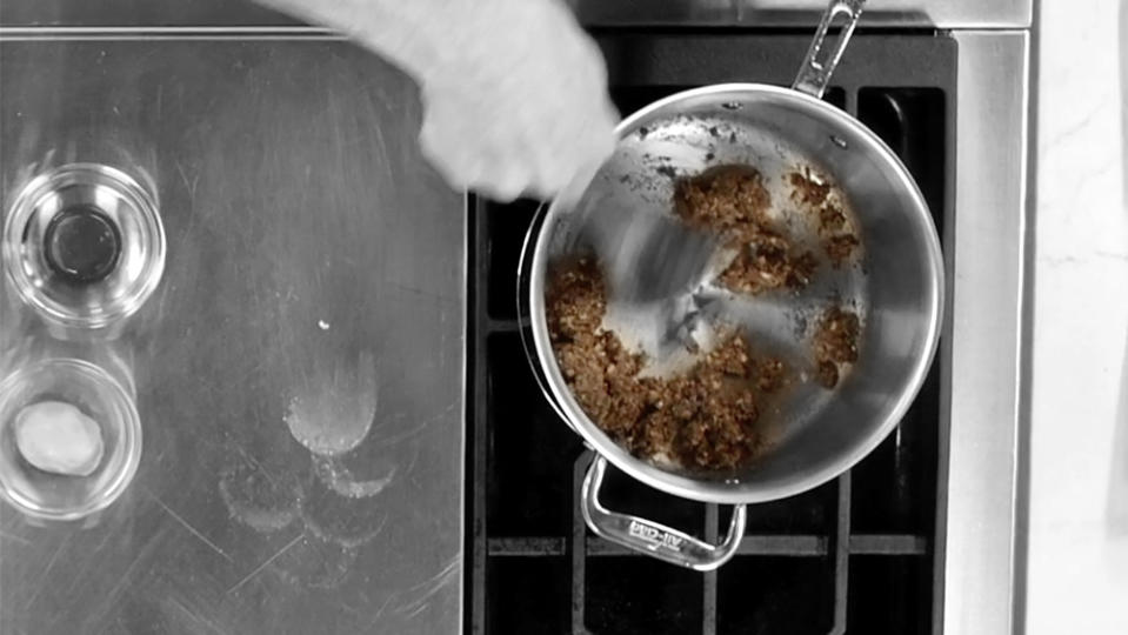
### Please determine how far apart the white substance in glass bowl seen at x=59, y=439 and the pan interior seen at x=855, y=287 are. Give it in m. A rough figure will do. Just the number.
0.5

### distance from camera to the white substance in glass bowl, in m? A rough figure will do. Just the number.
1.4

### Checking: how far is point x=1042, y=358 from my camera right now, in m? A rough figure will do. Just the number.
1.4

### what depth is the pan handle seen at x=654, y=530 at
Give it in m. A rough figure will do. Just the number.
1.3

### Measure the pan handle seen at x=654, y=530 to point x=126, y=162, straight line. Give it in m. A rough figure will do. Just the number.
0.4

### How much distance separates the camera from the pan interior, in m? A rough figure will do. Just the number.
1.4

